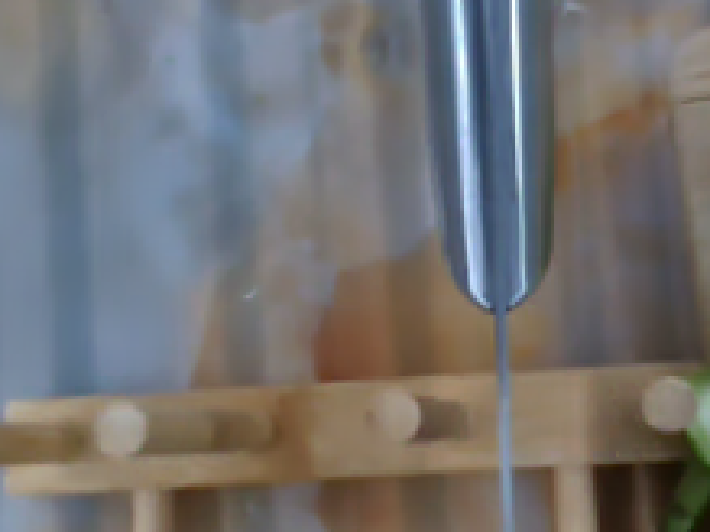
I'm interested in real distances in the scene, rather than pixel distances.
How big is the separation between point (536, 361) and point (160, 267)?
93 mm

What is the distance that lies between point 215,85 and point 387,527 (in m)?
0.114

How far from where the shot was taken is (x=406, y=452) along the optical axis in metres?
0.325

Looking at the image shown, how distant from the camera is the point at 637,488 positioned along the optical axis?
325 mm

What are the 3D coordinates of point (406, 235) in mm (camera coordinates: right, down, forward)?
(12, -7, 347)

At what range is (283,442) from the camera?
0.330 metres

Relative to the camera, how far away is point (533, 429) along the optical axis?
0.320m

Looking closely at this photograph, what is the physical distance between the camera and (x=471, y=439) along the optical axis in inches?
12.65

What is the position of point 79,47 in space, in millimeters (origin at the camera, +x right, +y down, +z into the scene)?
(-66, -53, 368)

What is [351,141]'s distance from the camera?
353 mm

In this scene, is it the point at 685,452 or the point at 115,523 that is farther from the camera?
the point at 115,523

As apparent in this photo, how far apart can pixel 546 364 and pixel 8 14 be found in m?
0.157

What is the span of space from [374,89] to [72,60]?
74mm

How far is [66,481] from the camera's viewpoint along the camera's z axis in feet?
1.105

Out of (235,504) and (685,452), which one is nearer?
(685,452)

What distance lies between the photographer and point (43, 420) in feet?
1.118

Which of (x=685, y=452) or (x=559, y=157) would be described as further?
(x=559, y=157)

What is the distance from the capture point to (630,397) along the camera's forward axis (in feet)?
1.039

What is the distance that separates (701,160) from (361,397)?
9.3cm

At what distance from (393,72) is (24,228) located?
9.6 centimetres

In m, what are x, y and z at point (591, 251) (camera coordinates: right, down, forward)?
(0.055, -0.004, 0.339)
